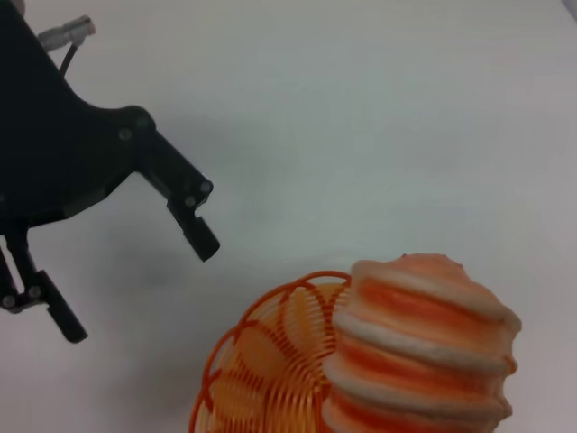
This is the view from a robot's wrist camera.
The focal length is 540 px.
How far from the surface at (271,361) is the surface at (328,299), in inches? The distance is about 2.0 inches.
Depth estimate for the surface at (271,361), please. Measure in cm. The depth is 30.4 centimeters.
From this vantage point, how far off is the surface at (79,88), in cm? 43.4 centimeters or so.
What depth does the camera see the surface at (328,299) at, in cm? 32.4 centimeters from the camera.
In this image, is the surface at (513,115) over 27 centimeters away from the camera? yes
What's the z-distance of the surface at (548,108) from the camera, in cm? Depth: 45.5 centimeters.
